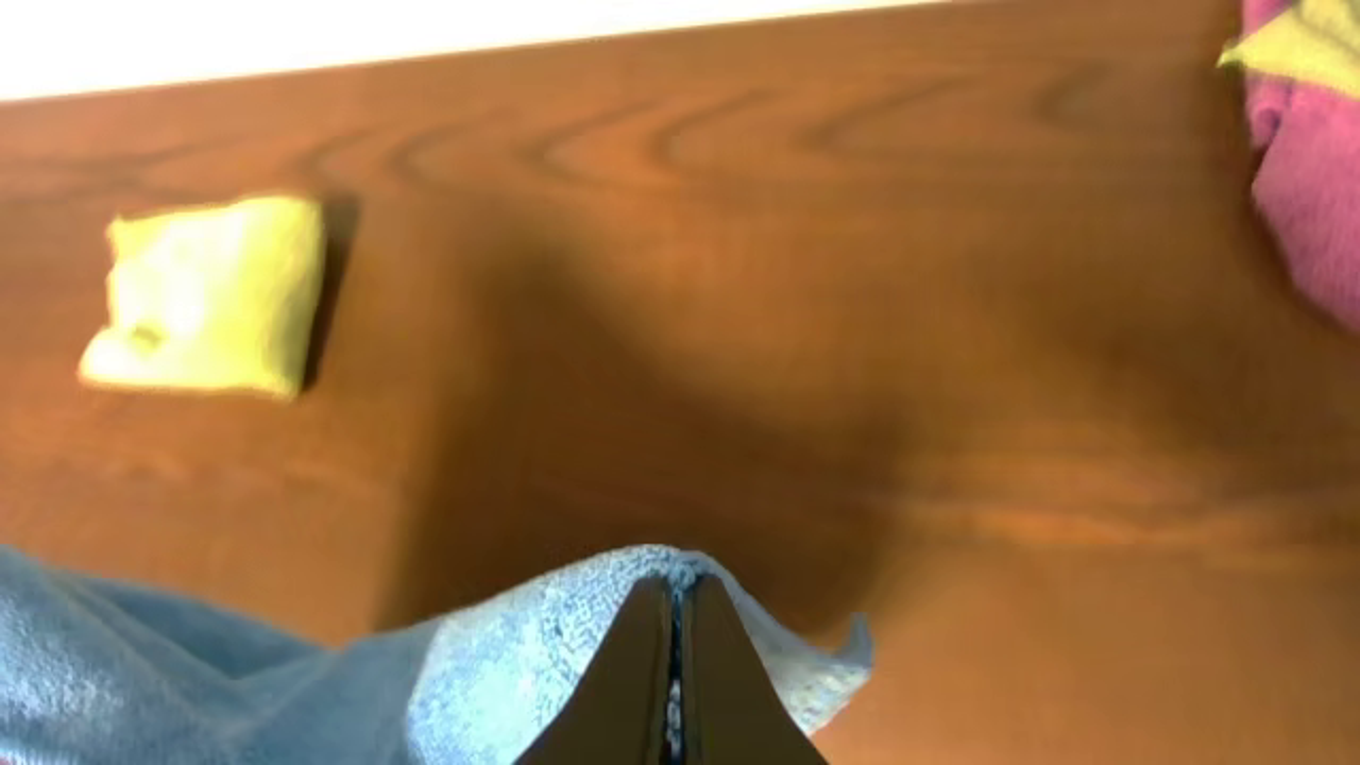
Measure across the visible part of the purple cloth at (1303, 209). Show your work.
Real size ~ 10.5 cm
Edge pixels: (1303, 83), (1303, 292)
Apparent size = 292 - 83 = 209 px
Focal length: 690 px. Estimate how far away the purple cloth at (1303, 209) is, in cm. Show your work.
Depth = focal length * real size / apparent size = 690 * 10.5 / 209 = 34.7 cm
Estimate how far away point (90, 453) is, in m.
0.496
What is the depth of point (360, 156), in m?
0.530
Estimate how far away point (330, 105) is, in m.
0.558
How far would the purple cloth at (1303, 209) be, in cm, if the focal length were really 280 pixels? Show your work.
Depth = focal length * real size / apparent size = 280 * 10.5 / 209 = 14.1 cm
